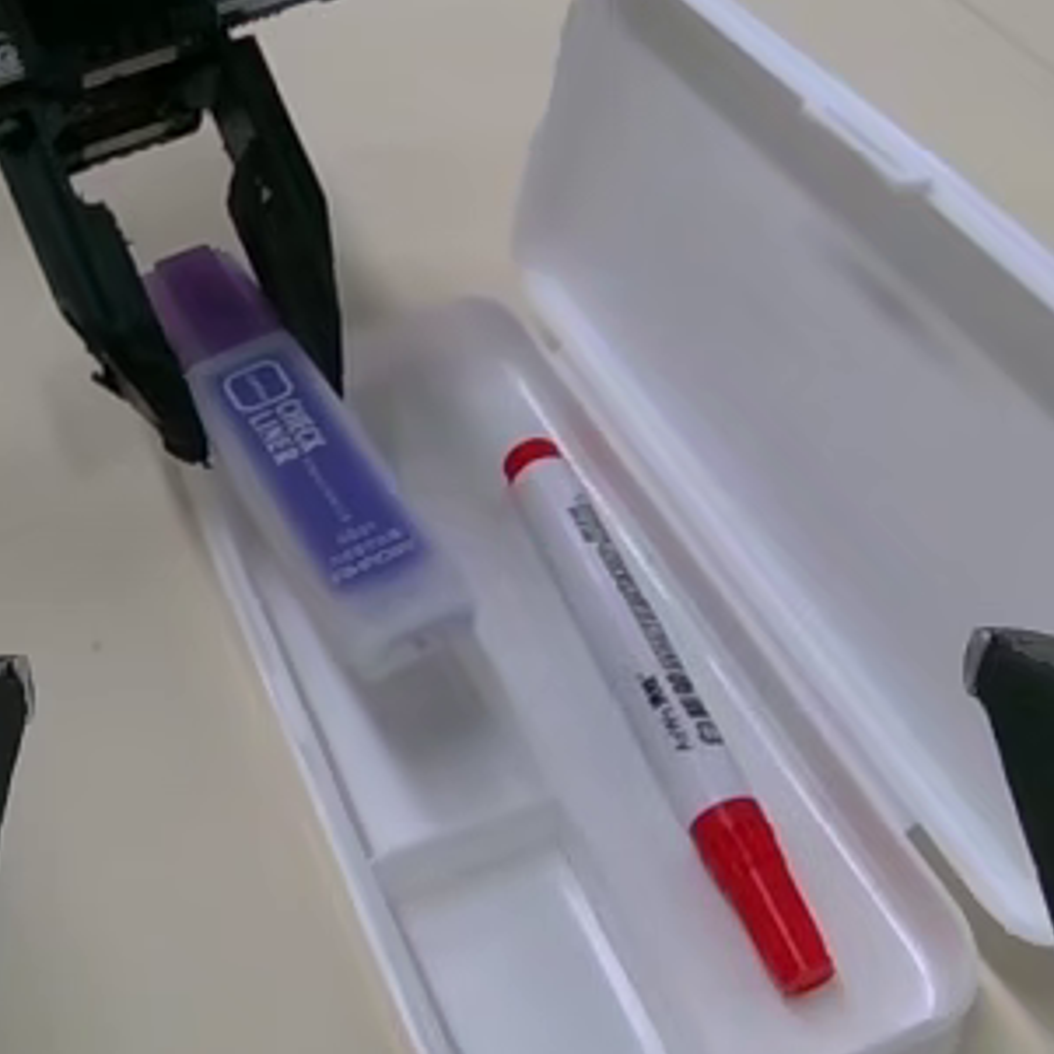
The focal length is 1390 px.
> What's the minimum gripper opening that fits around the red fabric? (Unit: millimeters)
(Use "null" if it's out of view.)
null
